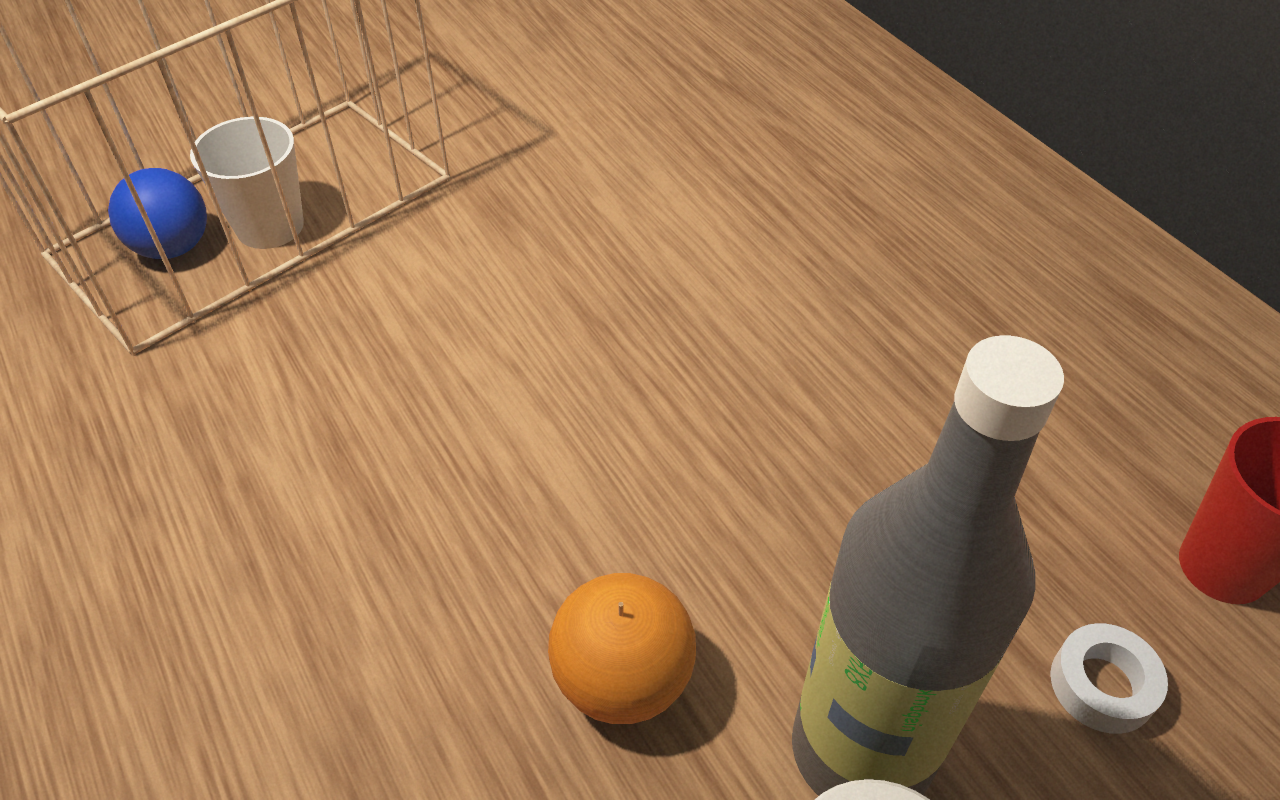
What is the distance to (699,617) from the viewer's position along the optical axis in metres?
0.616

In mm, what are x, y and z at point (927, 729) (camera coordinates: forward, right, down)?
(458, 123, 141)

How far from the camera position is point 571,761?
563 millimetres

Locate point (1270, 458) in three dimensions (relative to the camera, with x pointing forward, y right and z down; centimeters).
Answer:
(60.2, 35.5, 3.3)

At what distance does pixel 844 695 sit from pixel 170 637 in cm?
38.5

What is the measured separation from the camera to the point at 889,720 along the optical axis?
45.5 centimetres

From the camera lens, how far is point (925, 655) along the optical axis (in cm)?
40.7

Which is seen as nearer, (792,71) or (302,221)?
(302,221)

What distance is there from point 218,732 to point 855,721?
33.9cm

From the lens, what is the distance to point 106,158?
890mm

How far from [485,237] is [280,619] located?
33.9 cm

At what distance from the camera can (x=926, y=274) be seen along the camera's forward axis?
798mm

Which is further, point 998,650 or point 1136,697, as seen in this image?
point 1136,697

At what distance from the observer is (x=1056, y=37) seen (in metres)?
1.062

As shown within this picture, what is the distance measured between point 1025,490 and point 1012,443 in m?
0.355

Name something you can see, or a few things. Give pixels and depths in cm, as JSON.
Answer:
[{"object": "bottle", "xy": [929, 586], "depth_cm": 39.1}, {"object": "cup", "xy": [1239, 520], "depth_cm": 56.8}]

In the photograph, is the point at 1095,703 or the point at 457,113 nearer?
the point at 1095,703

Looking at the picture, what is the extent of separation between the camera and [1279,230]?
938 mm
